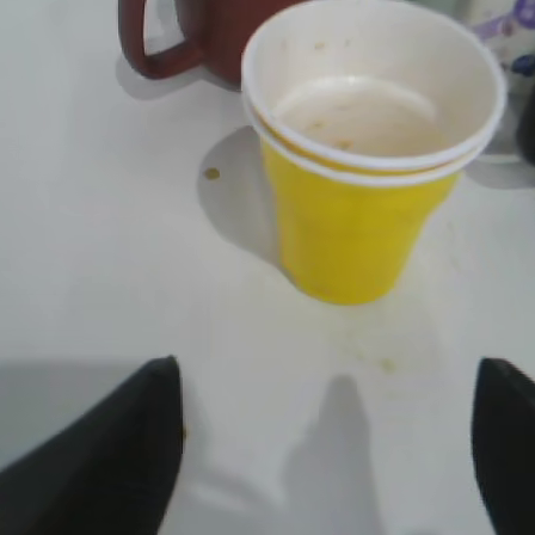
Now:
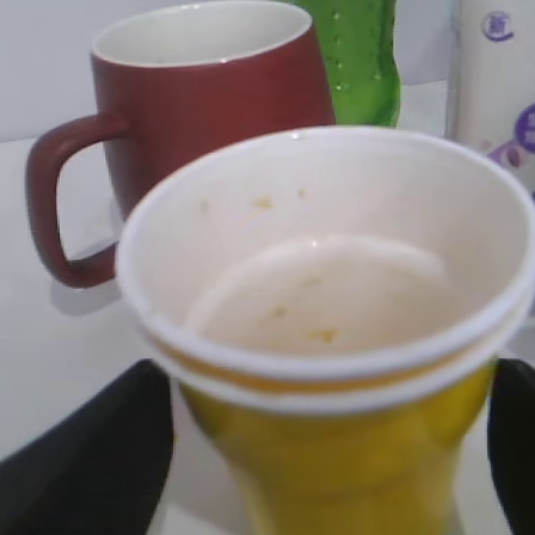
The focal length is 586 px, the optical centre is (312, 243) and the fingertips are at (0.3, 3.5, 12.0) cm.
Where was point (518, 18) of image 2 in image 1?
out of view
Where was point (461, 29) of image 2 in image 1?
out of view
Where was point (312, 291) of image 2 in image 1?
[342, 114]
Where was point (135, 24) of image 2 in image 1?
out of view
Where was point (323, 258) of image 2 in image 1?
[354, 92]
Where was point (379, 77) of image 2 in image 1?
out of view
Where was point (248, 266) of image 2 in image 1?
[305, 89]
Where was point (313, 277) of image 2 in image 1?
[345, 104]
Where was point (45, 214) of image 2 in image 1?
[134, 18]
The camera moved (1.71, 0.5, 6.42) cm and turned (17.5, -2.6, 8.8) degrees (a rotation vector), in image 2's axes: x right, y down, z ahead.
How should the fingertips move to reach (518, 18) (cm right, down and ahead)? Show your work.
In image 1: out of view, so can't triangulate
Depth by eye ≈ 18.2 cm
Right of the camera = (x − centre x) × depth ÷ focal length = (518 − 312) × 18.2 ÷ 586 = 6.4 cm
Down from the camera = (y − centre y) × depth ÷ focal length = (18 − 243) × 18.2 ÷ 586 = -7.0 cm
Offset = (right, down, depth) − fingertips = (6.4, -7.0, 18.2) − (0.3, 3.5, 12.0) = (6.1, -10.5, 6.2) cm
Between the fingers? no
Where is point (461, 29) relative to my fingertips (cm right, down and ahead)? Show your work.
In image 1: out of view, so can't triangulate
Depth by eye ≈ 19.6 cm
Right of the camera = (x − centre x) × depth ÷ focal length = (461 − 312) × 19.6 ÷ 586 = 5.0 cm
Down from the camera = (y − centre y) × depth ÷ focal length = (29 − 243) × 19.6 ÷ 586 = -7.2 cm
Offset = (right, down, depth) − fingertips = (5.0, -7.2, 19.6) − (0.3, 3.5, 12.0) = (4.7, -10.7, 7.6) cm
Between the fingers? no
